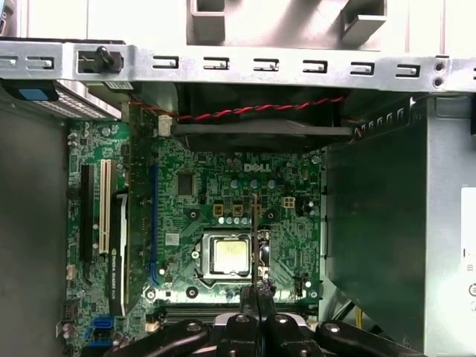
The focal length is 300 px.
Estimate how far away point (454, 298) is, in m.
0.149
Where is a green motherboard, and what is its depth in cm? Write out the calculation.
Position in the image: (186, 224)
Opposite edges: (68, 229), (319, 241)
Apparent size = √((319 − 68)² + (241 − 229)²) = 251 px
Actual size ≈ 24.1 cm
Depth = focal length × actual size / apparent size = 300 × 24.1 / 251 = 28.8 cm
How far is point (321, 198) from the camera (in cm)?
29.8
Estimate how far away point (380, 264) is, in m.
0.193
